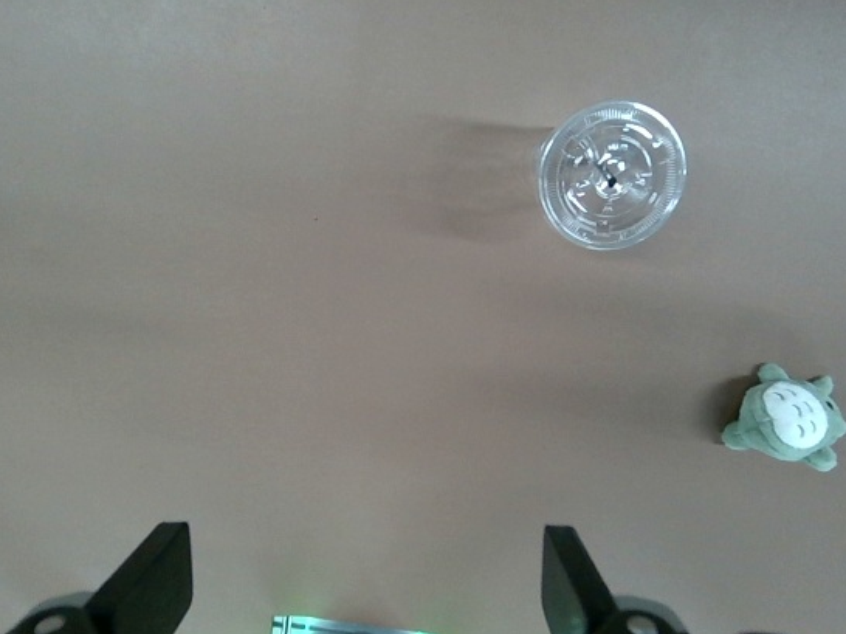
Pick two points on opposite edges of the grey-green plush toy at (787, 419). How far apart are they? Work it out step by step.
Actual span ~ 7.6 cm
Endpoints: (778, 458), (797, 380)
Span in pixels = sqrt((797 - 778)**2 + (458 - 380)**2) = 80 px
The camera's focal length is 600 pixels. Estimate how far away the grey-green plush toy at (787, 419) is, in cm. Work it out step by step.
Depth = focal length * actual span / span in pixels = 600 * 7.6 / 80 = 57.0 cm
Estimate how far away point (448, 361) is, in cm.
59.7
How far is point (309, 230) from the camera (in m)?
0.555
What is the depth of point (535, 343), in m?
0.591
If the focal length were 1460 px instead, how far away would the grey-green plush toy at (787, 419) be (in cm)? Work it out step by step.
Depth = focal length * actual span / span in pixels = 1460 * 7.6 / 80 = 138.7 cm
